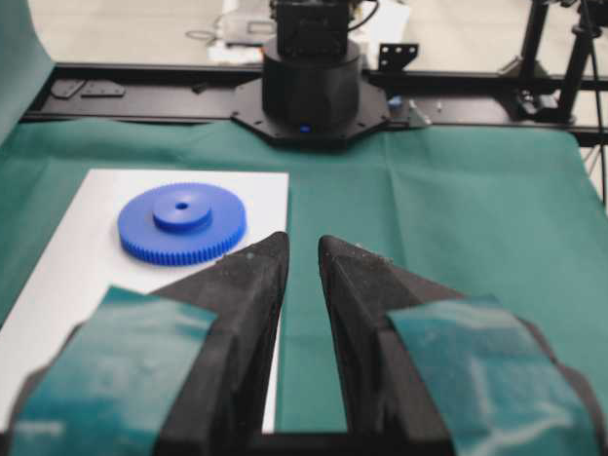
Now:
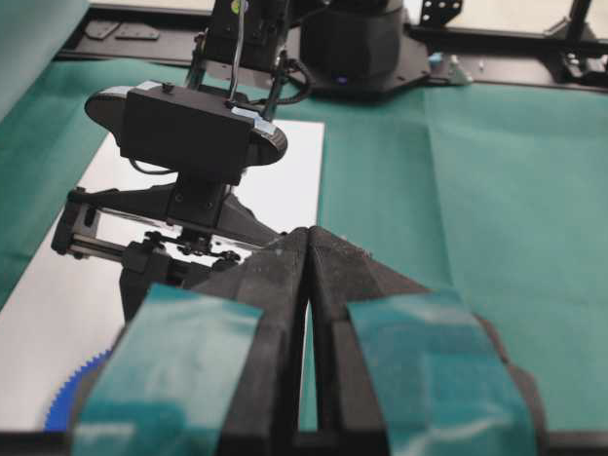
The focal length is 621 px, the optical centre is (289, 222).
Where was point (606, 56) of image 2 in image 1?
[558, 91]
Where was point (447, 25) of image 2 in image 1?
[405, 69]
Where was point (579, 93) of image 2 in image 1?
[533, 130]
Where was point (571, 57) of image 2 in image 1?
[525, 93]
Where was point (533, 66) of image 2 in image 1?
[489, 105]
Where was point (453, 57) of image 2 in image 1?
[411, 102]
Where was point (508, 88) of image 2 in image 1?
[465, 129]
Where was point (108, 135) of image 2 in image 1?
[76, 196]
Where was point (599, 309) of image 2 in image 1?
[561, 345]
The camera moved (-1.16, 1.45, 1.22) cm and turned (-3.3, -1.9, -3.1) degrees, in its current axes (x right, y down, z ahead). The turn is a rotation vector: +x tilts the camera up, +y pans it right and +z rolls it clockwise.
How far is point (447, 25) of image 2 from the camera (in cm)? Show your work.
In image 1: (405, 69)
Lens distortion: small
Without the rotation = (405, 69) rotated by (3.3, 1.9, 3.1) degrees = (438, 37)
Shift in y = 37 - 25 = 12 px
Pixels from centre = 37 - 222 = -185 px
Depth = (focal length * move down - pixels from centre * move ahead) / shift = (621 * 1.45 - (-185) * 1.22) / 12 = (900.45 - (-225.7)) / 12 = 1126.15 / 12 = 93.8 cm
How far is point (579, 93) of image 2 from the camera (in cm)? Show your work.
In image 1: (533, 130)
Lens distortion: small
Without the rotation = (533, 130) rotated by (3.3, 1.9, 3.1) degrees = (565, 106)
Shift in x = 565 - 579 = -14 px
Pixels from centre = 565 - 289 = 276 px
Depth = (focal length * move right - pixels from centre * move ahead) / shift = (621 * (-1.16) - 276 * 1.22) / (-14) = (-720.36 - 336.72) / (-14) = -1057.08 / (-14) = 75.5 cm
